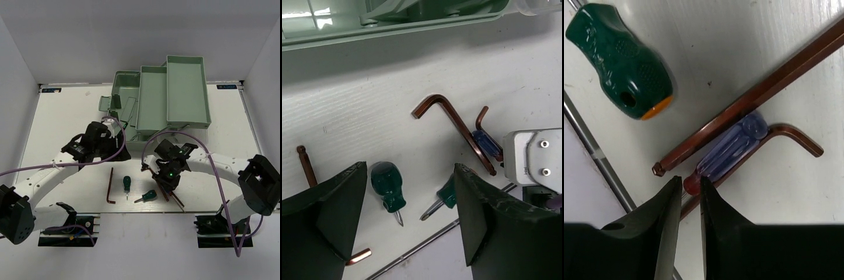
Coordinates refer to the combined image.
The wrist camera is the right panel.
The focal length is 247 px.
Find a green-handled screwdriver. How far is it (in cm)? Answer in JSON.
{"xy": [620, 60], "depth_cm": 11.8}
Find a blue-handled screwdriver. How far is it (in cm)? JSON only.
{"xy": [730, 151], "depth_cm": 14.8}
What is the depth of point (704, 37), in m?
0.128
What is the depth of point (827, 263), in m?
0.031
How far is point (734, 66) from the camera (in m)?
0.132
